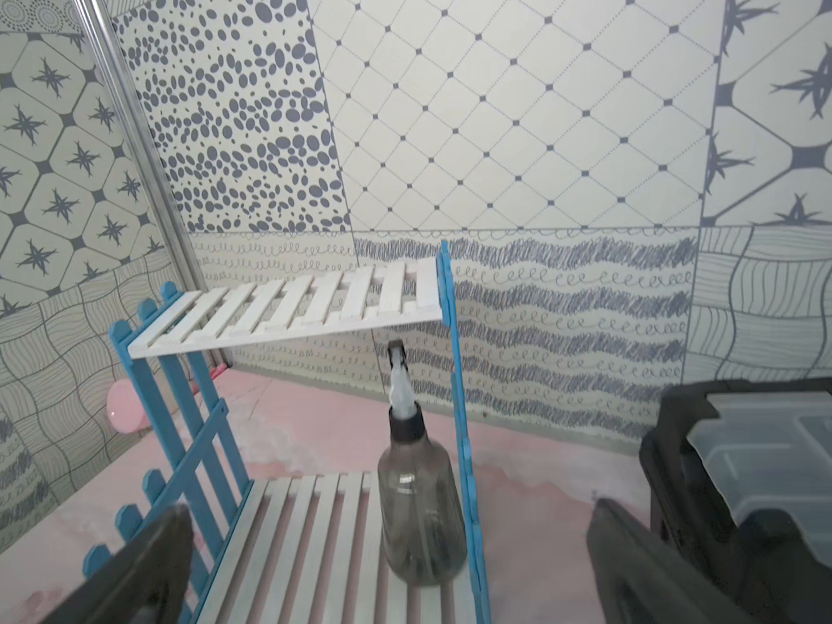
The bottle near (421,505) is to the right of the end effector, true? Yes.
how much further does the gripper need to advance to be level with the bottle 19.1 cm from the fingertips.
